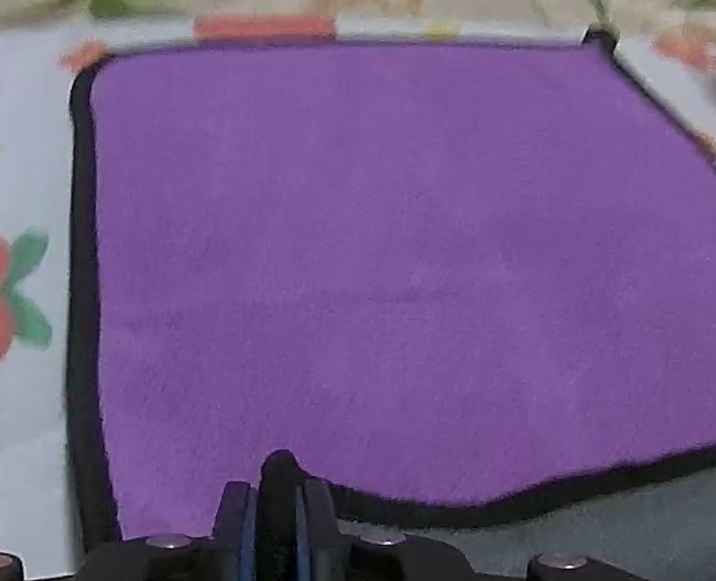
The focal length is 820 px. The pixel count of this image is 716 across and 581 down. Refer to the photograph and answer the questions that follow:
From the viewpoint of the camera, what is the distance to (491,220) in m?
0.306

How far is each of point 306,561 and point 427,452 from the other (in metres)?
0.120

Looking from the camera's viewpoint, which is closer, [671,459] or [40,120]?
[671,459]

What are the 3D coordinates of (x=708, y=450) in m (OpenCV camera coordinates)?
(0.107, 0.048, 0.230)

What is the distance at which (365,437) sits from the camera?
223mm

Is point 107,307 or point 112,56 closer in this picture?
point 107,307

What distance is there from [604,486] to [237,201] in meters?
0.161

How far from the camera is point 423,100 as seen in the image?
0.368 metres

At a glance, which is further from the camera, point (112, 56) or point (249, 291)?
point (112, 56)

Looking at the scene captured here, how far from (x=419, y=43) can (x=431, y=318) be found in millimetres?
205

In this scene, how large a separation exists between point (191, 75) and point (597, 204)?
0.189 metres

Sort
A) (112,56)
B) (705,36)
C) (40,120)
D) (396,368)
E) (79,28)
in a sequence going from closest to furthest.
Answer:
(396,368)
(40,120)
(112,56)
(79,28)
(705,36)

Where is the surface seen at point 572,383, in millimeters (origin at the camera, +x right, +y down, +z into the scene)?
(67, 29, 249)

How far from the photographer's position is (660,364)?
0.856ft

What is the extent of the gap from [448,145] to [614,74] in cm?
14.4

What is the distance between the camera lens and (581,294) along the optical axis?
28.2cm

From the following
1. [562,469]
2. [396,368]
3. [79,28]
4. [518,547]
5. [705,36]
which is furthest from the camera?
[705,36]

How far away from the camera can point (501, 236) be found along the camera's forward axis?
0.300 m

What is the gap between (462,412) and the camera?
0.769 ft

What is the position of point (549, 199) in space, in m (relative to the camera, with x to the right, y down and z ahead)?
(0.077, -0.036, 0.322)

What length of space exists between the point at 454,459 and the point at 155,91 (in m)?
0.217

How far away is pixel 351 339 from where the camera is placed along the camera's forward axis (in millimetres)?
250

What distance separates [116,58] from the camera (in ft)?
1.205
